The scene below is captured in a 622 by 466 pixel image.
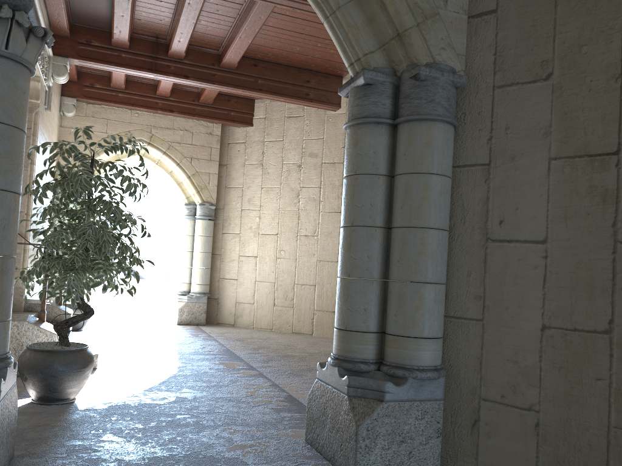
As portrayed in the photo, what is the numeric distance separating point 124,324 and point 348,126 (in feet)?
18.4

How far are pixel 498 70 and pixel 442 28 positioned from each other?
0.30 m

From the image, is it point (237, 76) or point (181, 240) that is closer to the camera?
point (237, 76)

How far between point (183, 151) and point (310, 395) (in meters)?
5.76

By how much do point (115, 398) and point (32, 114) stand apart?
10.7 feet

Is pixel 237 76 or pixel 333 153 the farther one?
pixel 333 153

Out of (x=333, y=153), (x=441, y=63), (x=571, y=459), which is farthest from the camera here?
(x=333, y=153)

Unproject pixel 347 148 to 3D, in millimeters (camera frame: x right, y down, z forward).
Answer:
(166, -504, 2471)

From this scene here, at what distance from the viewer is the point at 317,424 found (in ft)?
8.32

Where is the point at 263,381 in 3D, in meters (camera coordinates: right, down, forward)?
(-0.35, 0.93, 4.04)

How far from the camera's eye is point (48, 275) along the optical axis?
3.11 metres

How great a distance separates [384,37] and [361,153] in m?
0.51

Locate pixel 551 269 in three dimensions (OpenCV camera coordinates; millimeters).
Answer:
(962, 44, 2148)

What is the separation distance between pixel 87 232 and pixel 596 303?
2.53 metres

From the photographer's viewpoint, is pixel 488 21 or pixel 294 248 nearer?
pixel 488 21

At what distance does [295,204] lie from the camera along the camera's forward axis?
7.53 meters

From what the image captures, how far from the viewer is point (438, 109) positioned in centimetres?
229

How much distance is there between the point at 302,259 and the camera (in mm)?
7433

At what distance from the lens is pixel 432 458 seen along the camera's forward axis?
7.46ft

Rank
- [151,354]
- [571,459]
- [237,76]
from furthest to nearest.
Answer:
1. [237,76]
2. [151,354]
3. [571,459]

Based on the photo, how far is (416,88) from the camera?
2.31 metres

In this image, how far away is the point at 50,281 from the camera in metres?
3.03

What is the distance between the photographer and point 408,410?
2.23 metres
